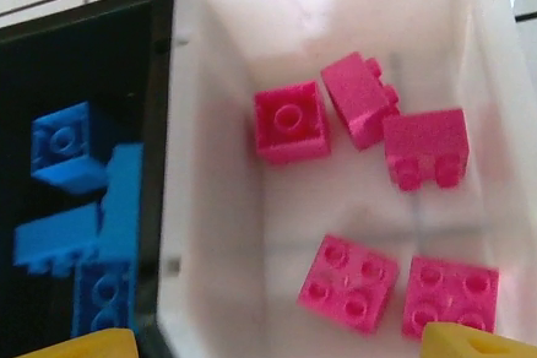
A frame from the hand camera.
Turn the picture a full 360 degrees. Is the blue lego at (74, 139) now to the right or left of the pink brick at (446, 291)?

Left.

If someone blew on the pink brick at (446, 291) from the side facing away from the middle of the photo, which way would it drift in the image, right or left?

Left.

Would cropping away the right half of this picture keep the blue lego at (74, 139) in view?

Yes.

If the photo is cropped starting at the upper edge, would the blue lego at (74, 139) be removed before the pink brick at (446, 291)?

Yes.

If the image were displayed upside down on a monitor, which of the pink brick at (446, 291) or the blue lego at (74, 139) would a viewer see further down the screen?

The blue lego.

